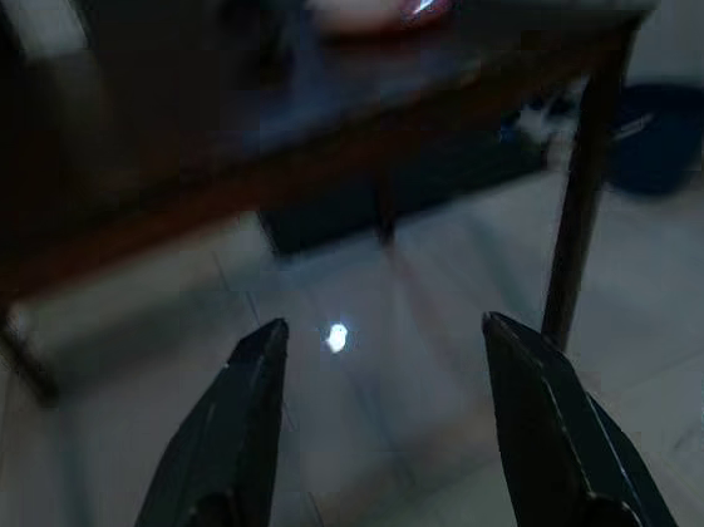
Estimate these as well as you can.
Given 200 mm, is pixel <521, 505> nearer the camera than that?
yes
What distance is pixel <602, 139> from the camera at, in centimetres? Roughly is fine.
Close to 74 cm.
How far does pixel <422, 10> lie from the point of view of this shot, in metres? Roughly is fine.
Roughly 0.70 m.
